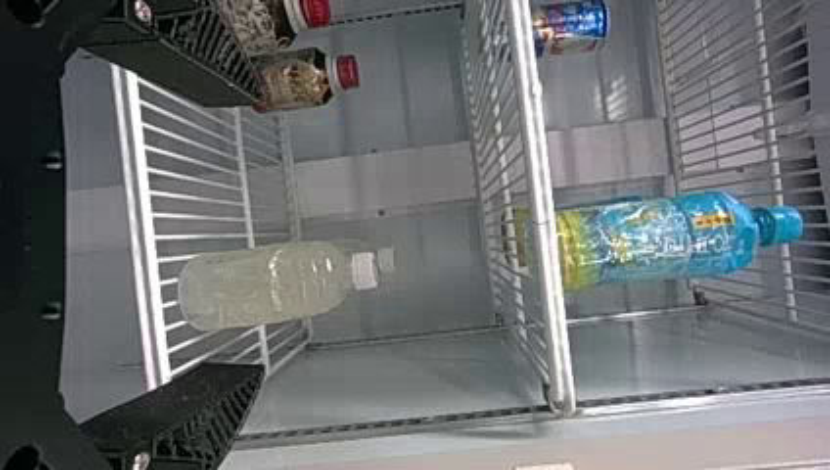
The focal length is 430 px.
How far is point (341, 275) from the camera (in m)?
0.345
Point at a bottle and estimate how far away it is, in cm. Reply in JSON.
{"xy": [278, 282], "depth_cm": 32.8}
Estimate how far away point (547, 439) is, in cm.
29.3
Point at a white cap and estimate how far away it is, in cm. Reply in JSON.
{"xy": [365, 269], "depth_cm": 34.6}
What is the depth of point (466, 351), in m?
0.513
